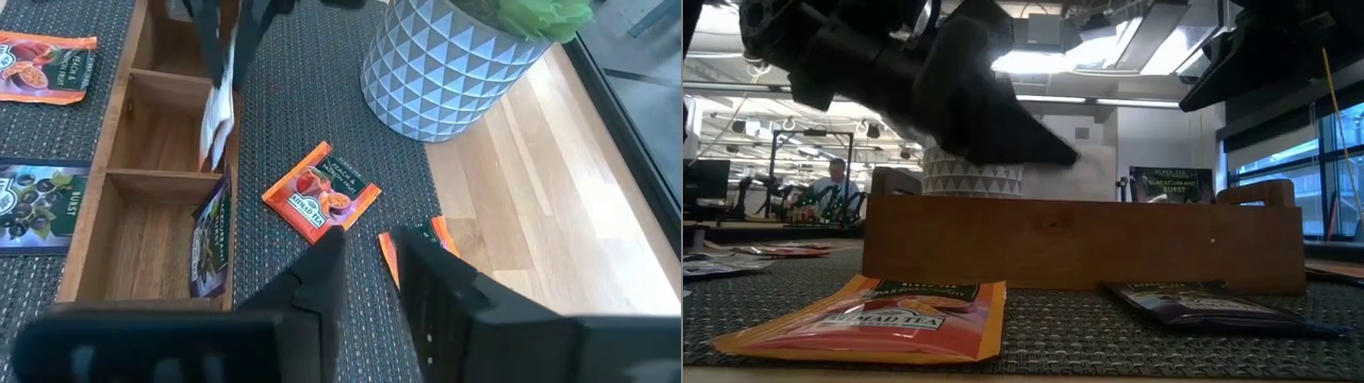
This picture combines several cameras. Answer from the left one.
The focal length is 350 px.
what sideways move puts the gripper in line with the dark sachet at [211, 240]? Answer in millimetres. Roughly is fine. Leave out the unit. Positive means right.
-85
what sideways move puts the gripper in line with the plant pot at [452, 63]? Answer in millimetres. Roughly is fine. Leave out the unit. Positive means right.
74
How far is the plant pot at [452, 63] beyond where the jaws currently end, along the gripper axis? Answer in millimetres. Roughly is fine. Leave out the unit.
179
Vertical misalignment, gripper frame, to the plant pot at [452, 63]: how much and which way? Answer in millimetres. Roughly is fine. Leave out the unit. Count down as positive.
-55
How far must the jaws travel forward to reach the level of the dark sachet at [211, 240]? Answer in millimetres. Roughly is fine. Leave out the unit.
81
